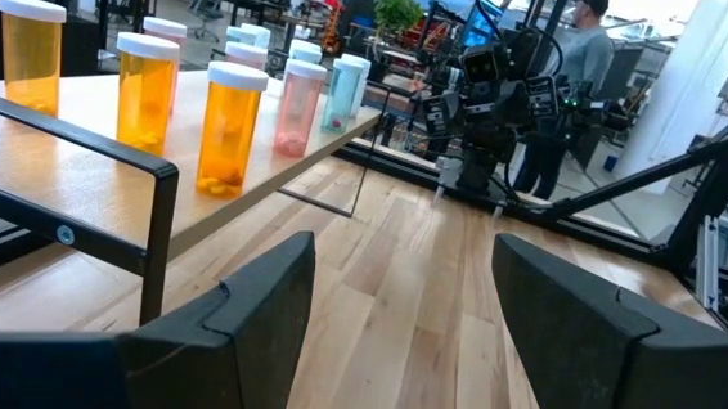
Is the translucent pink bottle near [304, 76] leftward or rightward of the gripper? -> Easy: left.
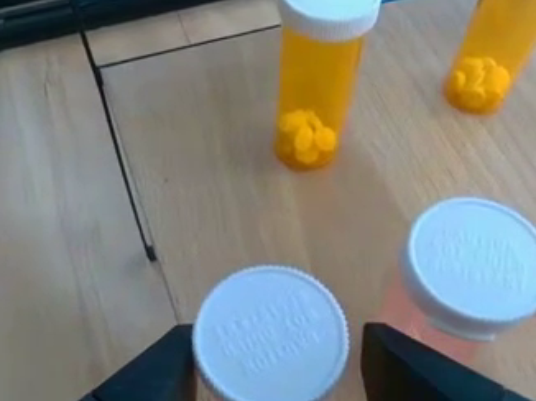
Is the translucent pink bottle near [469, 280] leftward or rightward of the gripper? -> Easy: right.
